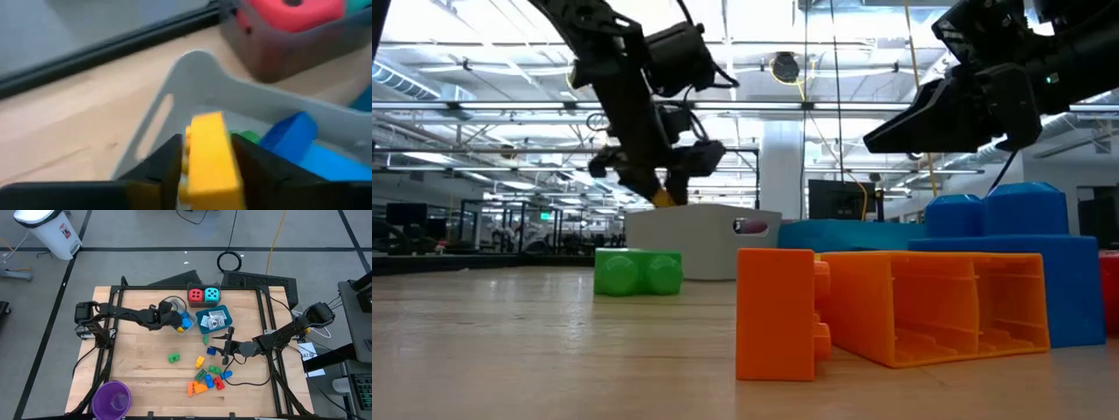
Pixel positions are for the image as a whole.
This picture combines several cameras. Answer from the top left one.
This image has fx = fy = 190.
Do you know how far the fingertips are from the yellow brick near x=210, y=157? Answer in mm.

26 mm

